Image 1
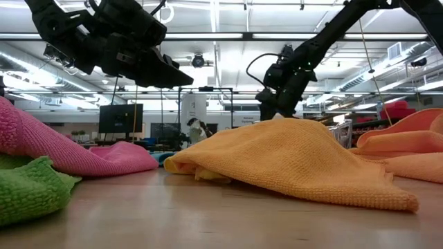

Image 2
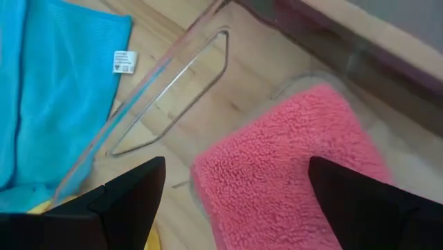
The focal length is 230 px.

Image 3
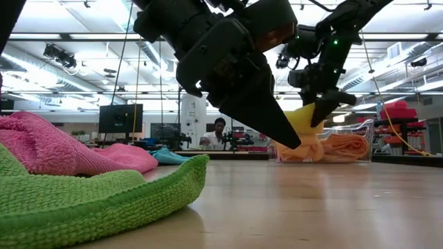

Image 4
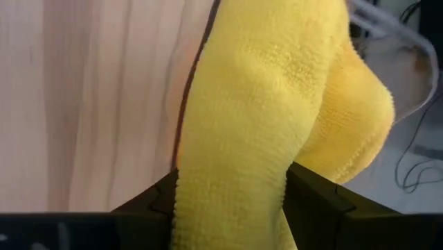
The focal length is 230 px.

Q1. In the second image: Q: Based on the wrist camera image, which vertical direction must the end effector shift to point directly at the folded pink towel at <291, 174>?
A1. Down, in the image.

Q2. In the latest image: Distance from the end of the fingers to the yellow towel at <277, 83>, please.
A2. Something like 0.045 meters.

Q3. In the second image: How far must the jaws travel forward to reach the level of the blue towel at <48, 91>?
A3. Looks like 0.150 meters.

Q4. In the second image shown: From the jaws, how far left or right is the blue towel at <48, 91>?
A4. Roughly 0.202 meters left for the blue towel at <48, 91>.

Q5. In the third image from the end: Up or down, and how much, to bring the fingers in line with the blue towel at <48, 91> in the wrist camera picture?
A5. Looks like 0.005 meters up.

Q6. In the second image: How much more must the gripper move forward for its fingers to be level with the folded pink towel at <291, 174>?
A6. Estimated 0.009 meters.

